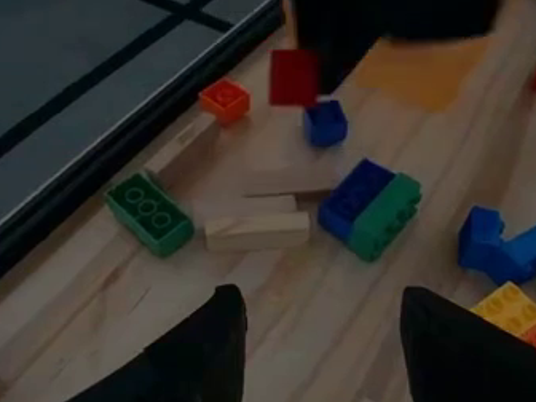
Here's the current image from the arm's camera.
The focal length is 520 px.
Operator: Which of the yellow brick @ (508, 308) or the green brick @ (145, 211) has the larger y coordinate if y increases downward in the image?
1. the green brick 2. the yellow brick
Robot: 2. the yellow brick
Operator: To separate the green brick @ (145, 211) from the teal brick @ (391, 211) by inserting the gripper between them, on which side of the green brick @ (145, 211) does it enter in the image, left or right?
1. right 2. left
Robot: 1. right
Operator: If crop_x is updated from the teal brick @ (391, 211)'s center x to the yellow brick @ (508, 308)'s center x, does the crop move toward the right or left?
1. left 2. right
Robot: 2. right
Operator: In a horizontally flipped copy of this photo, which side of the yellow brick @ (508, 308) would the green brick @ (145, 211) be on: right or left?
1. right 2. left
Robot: 1. right
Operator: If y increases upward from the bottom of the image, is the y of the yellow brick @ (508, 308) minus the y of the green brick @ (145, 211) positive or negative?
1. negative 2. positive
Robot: 1. negative
